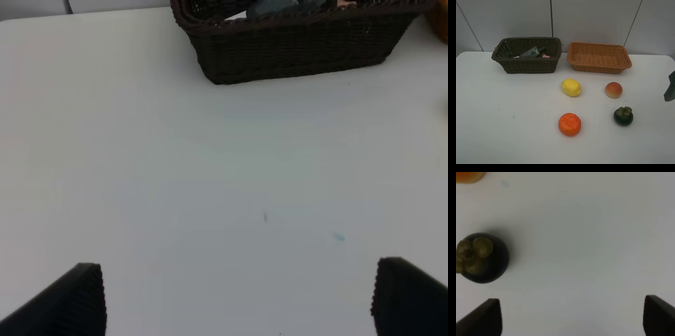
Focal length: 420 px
[request] Is the spot at pixel column 4, row 254 nearer the camera than the dark basket at column 293, row 48, or is it the reverse?
[reply] The spot at pixel column 4, row 254, it seems.
[request] What's the camera's distance to the spot at pixel column 46, row 196? A rough figure will do.
[reply] Around 411 mm.
[request] I need to know which is nearer the camera, the spot at pixel column 183, row 288 or the spot at pixel column 358, row 70.
[reply] The spot at pixel column 183, row 288 sits closer.
[request] how much behind the spot at pixel column 60, row 234 is the spot at pixel column 267, row 94
A rough figure will do.
[reply] 113 mm more distance.
[request] From the camera's point of view, is the spot at pixel column 230, row 323 more than 800 mm away?
[reply] no
[request] Q: distance between the spot at pixel column 267, row 94 and the dark basket at column 293, row 48? A rough figure will do.
[reply] I get 62 mm.
[request] Can you estimate how far the spot at pixel column 183, row 288 is from the spot at pixel column 358, row 70? A rough figure will do.
[reply] That's roughly 333 mm.
